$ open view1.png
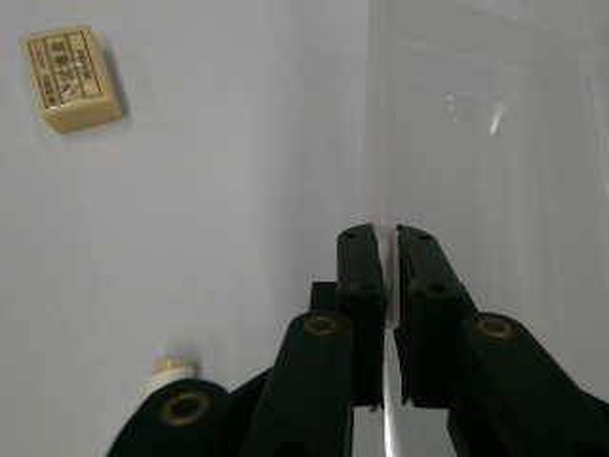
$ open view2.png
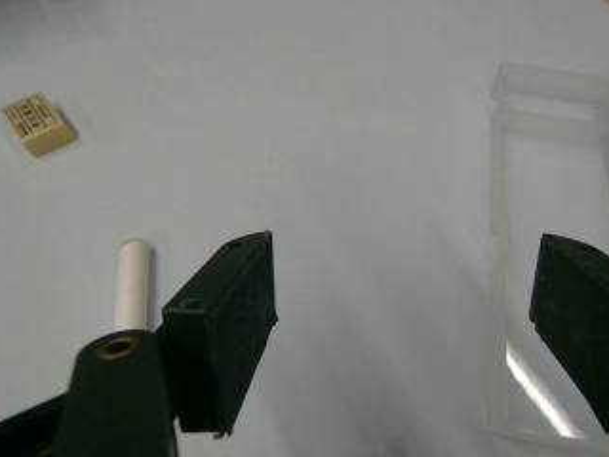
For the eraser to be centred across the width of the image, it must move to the right.
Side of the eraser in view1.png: left.
